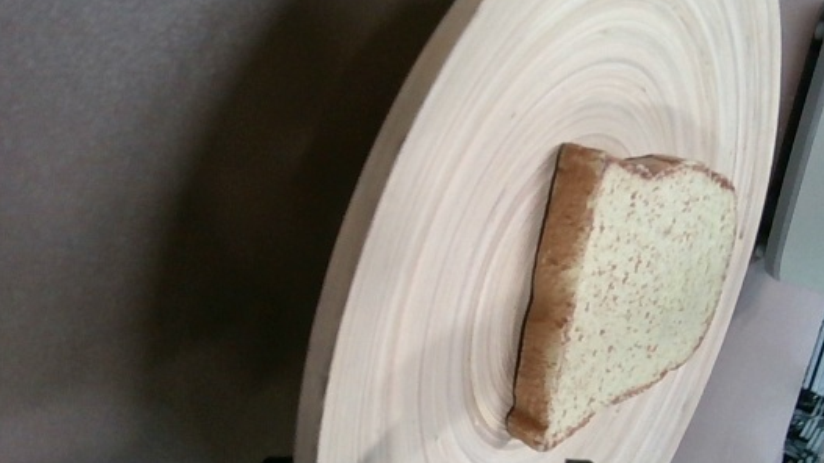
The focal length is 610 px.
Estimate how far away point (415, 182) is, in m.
0.127
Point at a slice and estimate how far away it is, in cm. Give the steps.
Location: (640, 230)
Edges: (604, 405), (654, 156)
Span in pixels = sqrt((654 - 604)^2 + (405 - 156)^2) = 254 px
Real span ≈ 10.7 cm
Depth = focal length * real span / span in pixels = 610 * 10.7 / 254 = 25.7 cm
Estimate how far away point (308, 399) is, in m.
0.119
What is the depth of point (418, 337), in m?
0.178
